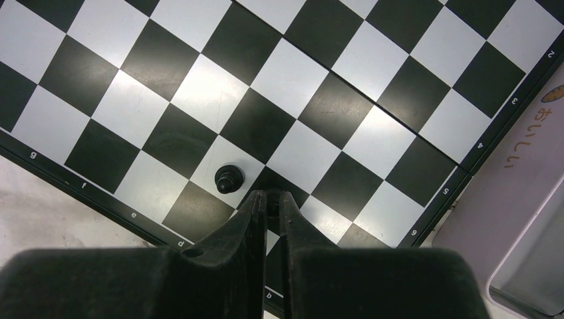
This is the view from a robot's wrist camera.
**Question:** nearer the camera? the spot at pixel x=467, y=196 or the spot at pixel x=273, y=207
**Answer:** the spot at pixel x=273, y=207

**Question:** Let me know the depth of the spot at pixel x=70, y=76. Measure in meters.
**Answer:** about 0.154 metres

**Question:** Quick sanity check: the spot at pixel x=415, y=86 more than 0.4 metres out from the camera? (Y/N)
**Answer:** N

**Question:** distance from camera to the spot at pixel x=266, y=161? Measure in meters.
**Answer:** about 0.166 metres

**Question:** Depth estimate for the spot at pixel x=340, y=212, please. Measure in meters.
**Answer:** about 0.173 metres

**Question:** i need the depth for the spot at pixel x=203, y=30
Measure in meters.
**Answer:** about 0.153 metres

